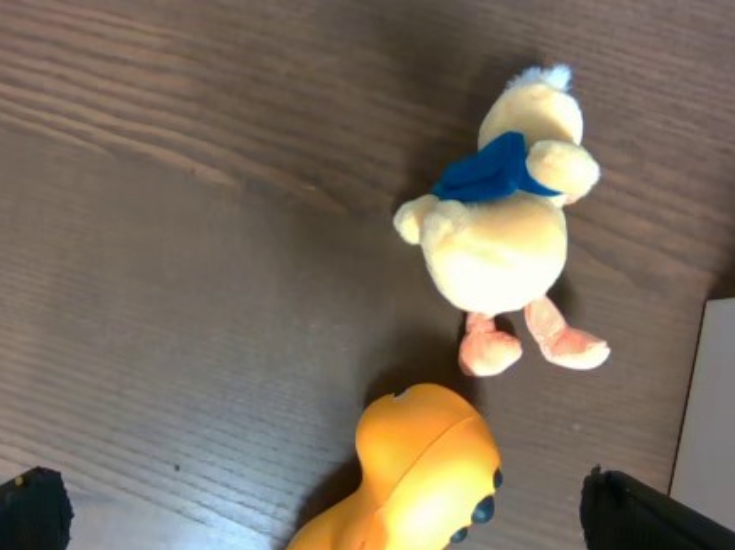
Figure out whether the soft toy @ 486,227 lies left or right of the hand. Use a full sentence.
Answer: Relative to the gripper, the soft toy @ 486,227 is on the right.
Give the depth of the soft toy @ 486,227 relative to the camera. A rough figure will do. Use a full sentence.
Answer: The distance between the camera and the soft toy @ 486,227 comes out to 9 inches.
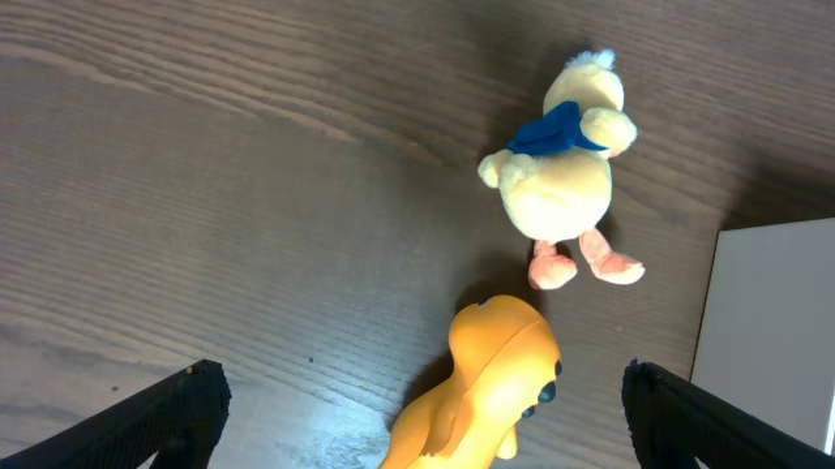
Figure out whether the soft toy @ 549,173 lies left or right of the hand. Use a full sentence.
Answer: Relative to the gripper, the soft toy @ 549,173 is on the right.
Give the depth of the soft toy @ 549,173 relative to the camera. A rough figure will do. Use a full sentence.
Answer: The distance between the camera and the soft toy @ 549,173 comes out to 9 inches.
